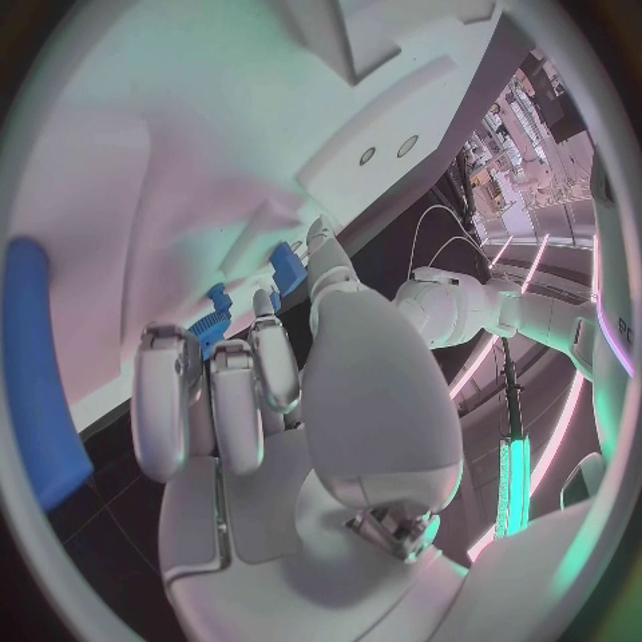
Input: please estimate depth for pixel (324,207)
Output: Roughly 12.5 centimetres
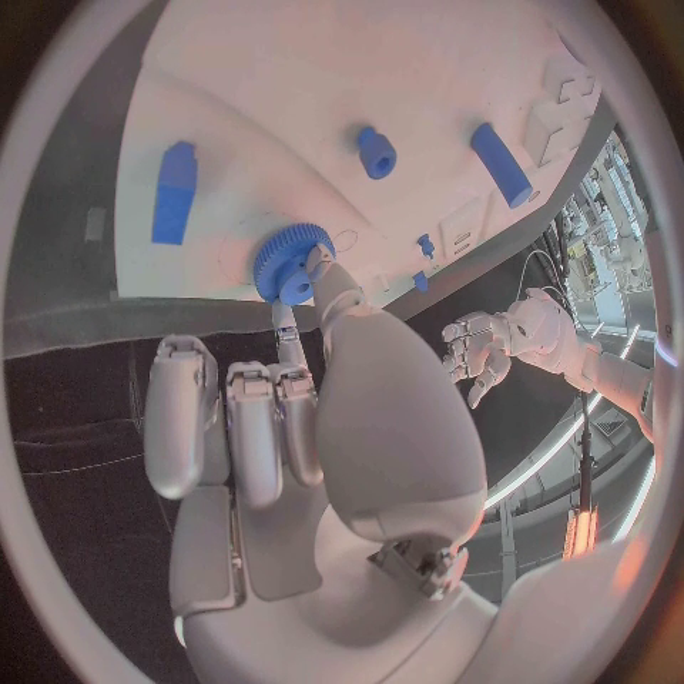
Input: please estimate depth for pixel (203,231)
Output: Roughly 8.3 centimetres
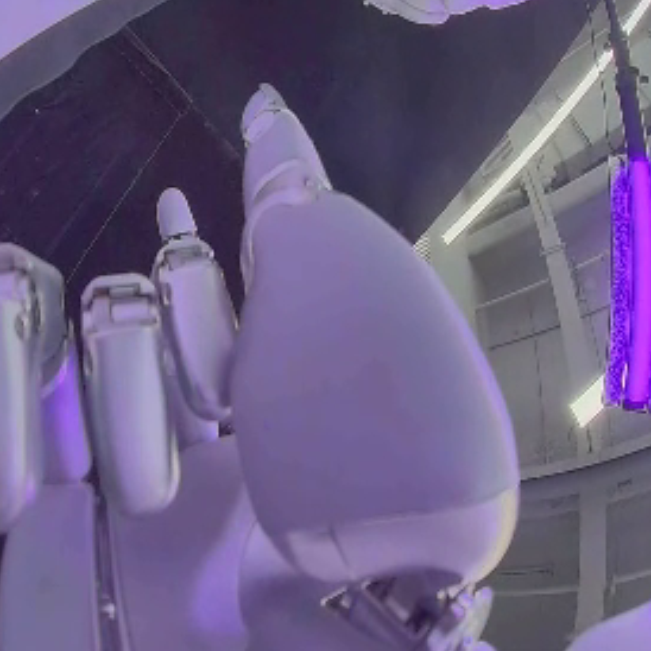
Input: please estimate depth for pixel (445,105)
Output: Roughly 106.7 centimetres
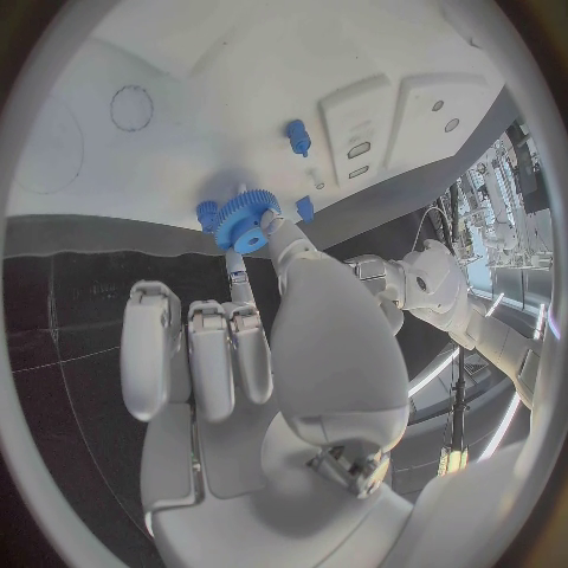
Input: please estimate depth for pixel (388,192)
Output: Roughly 24.4 centimetres
